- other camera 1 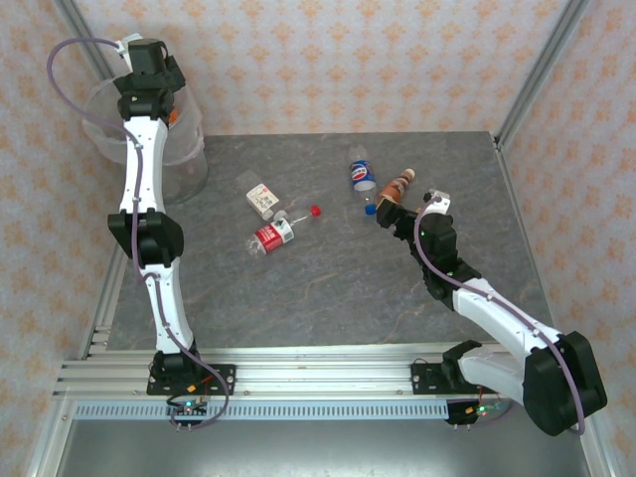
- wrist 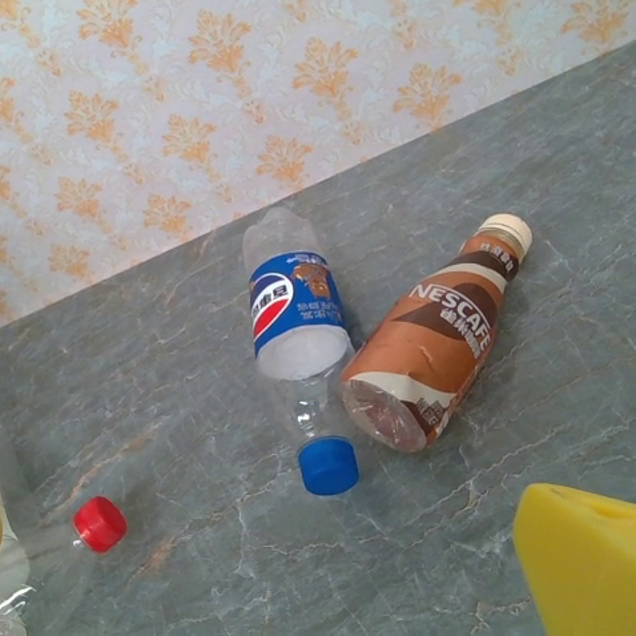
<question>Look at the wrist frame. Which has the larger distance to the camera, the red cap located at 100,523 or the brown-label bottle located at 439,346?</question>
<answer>the red cap</answer>
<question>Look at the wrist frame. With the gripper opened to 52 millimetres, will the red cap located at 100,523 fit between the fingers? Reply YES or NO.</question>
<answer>YES</answer>
